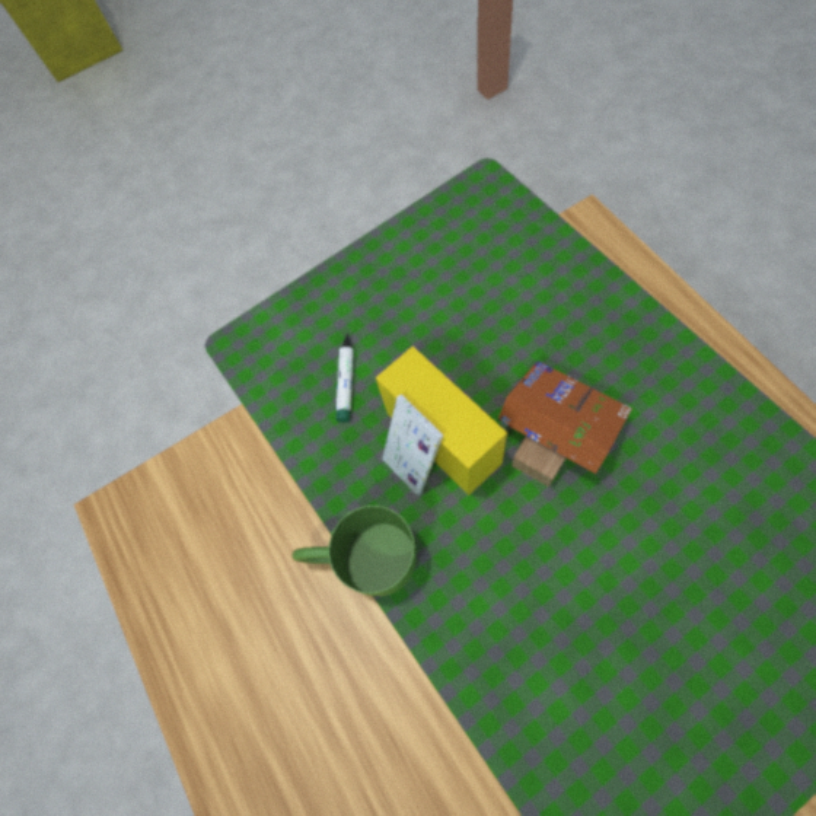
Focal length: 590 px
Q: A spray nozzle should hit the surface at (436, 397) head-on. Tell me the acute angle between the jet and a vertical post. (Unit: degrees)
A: 0°
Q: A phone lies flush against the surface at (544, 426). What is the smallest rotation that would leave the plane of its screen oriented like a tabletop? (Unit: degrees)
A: 60°
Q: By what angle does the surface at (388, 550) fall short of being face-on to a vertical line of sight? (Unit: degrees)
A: 0°
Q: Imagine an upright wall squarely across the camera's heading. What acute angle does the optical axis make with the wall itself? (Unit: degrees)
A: 24°
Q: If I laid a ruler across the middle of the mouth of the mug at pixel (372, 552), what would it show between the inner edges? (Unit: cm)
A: 7.3 cm
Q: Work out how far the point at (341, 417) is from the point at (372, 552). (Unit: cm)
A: 14.3 cm
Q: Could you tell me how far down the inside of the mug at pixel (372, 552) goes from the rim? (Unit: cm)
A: 5.5 cm
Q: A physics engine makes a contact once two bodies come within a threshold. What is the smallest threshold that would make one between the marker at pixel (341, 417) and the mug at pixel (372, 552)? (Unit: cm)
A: 11.2 cm
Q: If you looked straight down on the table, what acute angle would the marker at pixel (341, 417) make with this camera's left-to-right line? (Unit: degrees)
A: 90°
